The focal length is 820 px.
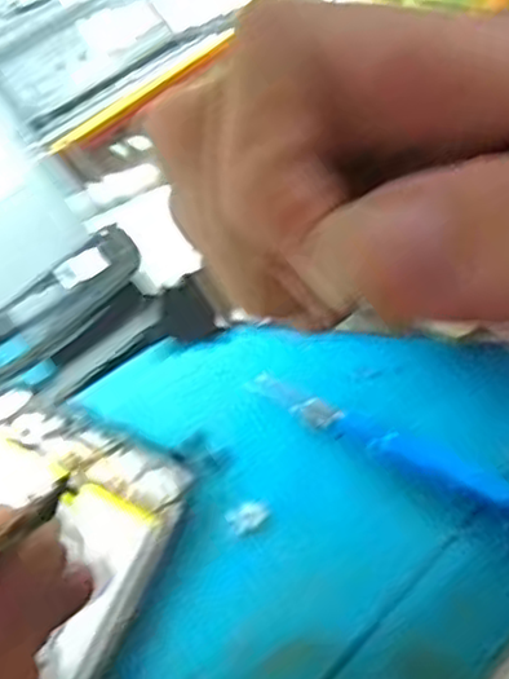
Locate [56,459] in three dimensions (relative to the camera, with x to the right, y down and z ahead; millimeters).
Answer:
(-60, 36, 257)

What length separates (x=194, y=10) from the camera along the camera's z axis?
1.033 feet

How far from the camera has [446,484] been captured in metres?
0.263

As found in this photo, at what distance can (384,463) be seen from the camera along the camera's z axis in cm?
26.7

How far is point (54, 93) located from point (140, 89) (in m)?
0.033

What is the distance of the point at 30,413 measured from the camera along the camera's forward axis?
264 mm

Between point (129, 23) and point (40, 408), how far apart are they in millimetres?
152

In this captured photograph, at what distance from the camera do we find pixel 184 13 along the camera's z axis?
0.314 m

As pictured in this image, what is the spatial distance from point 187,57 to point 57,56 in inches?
1.97

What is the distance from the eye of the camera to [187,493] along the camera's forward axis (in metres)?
0.258

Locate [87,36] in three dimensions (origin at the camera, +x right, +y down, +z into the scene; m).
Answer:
(-0.065, -0.116, 0.306)

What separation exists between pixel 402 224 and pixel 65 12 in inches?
9.43

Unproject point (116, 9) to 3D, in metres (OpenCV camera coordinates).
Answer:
(-0.054, -0.129, 0.310)

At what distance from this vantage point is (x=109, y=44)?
1.009 ft

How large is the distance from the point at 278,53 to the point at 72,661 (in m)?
0.173

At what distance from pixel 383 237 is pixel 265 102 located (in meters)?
0.025

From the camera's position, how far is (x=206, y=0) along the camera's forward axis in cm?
31.5

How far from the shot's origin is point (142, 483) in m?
0.258
